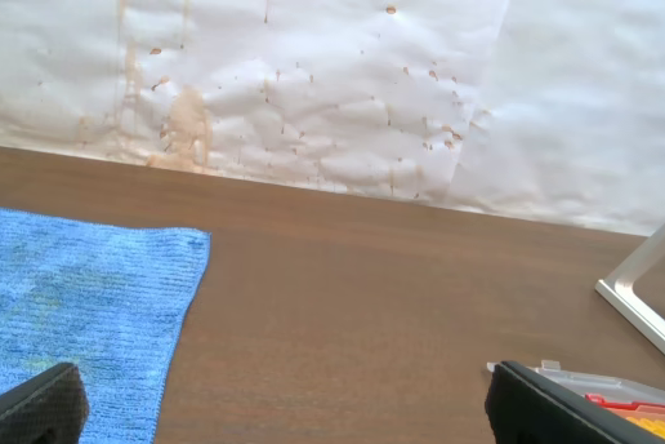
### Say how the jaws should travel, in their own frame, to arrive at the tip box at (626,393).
Right 28.0 cm, down 19.8 cm, forward 19.7 cm.

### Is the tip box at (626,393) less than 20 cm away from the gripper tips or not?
No.

